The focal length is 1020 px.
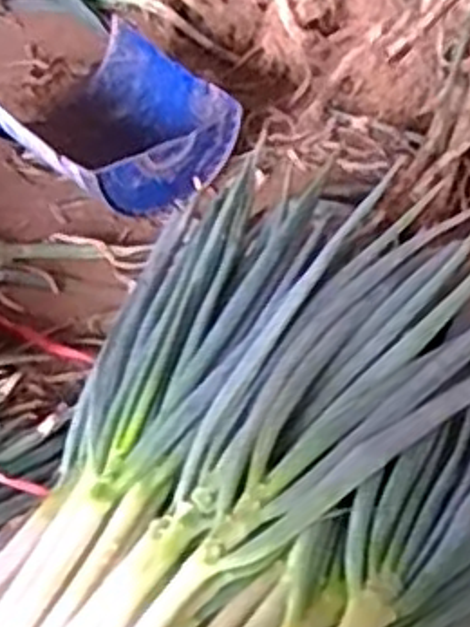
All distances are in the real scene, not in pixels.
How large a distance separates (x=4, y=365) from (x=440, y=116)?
87.0cm

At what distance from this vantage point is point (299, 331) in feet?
3.209

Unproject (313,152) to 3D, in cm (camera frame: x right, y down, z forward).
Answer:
(13.2, -27.1, 170.9)

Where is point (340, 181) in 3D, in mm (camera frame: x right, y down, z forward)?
(169, -212, 1631)

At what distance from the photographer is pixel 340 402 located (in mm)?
918

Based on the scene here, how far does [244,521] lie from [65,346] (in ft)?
1.941

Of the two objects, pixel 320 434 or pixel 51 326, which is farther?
pixel 51 326

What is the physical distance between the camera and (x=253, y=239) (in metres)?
1.118

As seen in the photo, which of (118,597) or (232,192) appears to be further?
(232,192)

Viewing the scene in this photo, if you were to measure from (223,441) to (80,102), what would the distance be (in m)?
1.054

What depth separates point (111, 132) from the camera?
1.761 meters

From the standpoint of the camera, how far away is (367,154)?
5.613 ft

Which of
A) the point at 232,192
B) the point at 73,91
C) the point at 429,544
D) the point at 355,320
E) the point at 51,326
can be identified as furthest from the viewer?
the point at 73,91

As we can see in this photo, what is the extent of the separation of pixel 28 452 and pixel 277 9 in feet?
3.541

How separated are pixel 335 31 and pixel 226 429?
118.0 centimetres

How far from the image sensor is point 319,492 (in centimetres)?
84.7

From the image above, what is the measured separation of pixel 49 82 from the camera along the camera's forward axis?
6.469 ft

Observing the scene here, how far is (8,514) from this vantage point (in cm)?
110.2

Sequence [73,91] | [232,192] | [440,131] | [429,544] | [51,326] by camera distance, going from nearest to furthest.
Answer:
[429,544], [232,192], [51,326], [440,131], [73,91]

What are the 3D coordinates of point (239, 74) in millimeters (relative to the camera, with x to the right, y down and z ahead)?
(9, -457, 1928)

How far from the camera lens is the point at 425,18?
6.042 feet

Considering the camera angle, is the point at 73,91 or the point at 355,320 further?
the point at 73,91

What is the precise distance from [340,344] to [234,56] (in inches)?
47.41
